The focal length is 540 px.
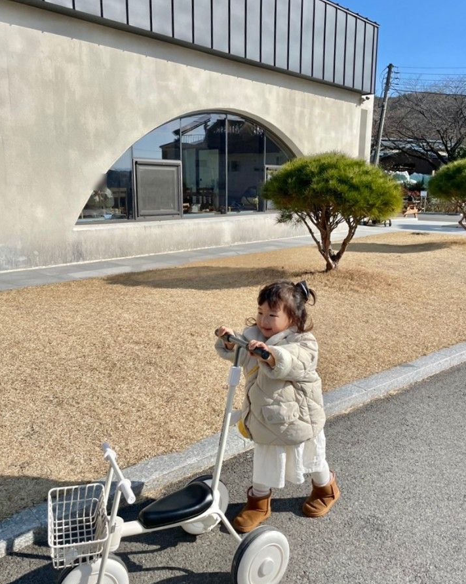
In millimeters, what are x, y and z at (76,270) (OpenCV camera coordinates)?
(-3018, -416, 10416)

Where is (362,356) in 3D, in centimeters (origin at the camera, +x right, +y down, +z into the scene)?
(133, 67, 556)

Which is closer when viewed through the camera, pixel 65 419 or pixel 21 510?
pixel 21 510

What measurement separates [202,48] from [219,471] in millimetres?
12413

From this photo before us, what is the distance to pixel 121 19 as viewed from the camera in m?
11.1

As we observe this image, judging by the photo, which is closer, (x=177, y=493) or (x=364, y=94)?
(x=177, y=493)

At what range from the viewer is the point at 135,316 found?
6480 mm

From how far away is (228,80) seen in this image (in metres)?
14.0

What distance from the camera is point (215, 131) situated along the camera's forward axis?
1464cm

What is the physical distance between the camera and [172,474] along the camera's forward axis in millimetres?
3329

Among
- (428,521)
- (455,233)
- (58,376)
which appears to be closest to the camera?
(428,521)

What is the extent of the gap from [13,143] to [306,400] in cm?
913

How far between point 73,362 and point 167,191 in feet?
30.1

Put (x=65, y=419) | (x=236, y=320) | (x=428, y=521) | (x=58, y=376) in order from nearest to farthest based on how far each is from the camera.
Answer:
(x=428, y=521) → (x=65, y=419) → (x=58, y=376) → (x=236, y=320)

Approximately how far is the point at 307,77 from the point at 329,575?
51.6 feet

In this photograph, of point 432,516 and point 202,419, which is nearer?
point 432,516

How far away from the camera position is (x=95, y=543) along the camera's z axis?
2.19m

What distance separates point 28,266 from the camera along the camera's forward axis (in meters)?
10.6

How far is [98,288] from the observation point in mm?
8362

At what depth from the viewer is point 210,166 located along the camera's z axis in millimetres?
14965

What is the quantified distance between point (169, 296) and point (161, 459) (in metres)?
4.36

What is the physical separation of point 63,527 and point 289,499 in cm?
147

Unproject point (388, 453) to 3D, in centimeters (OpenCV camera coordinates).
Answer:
(109, 112, 377)
